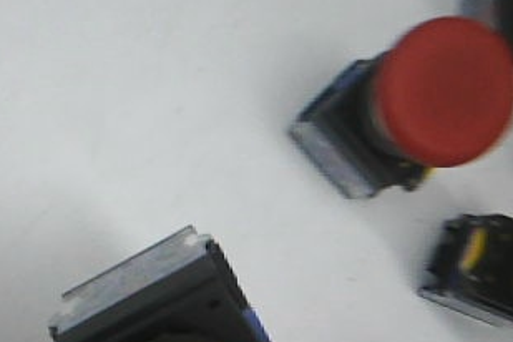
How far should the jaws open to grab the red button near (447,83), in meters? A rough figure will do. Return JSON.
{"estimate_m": 0.04}
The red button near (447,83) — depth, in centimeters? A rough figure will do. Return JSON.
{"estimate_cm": 21}
